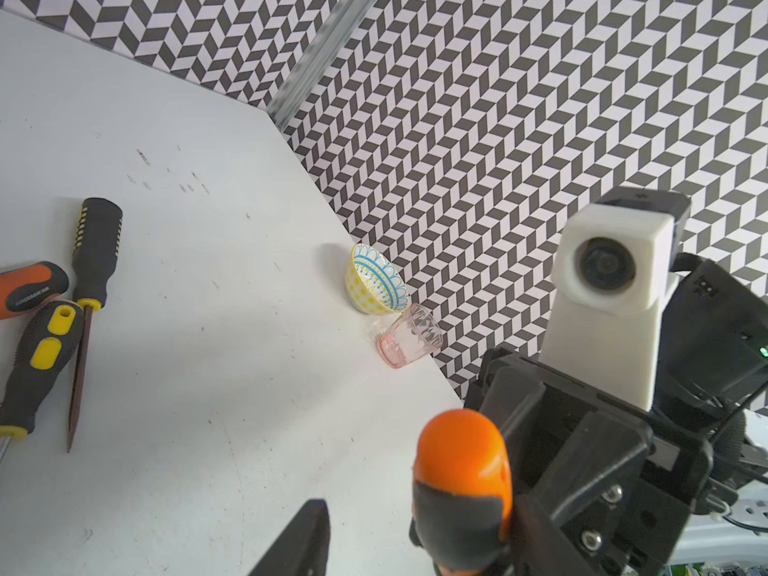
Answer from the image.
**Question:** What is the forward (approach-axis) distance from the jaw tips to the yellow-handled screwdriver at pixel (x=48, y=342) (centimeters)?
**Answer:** 12.3 centimeters.

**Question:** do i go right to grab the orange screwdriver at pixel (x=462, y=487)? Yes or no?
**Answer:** yes

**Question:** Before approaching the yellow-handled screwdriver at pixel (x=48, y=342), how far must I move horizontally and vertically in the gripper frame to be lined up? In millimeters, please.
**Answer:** You'd move 221 millimeters to the left and 30 millimeters down.

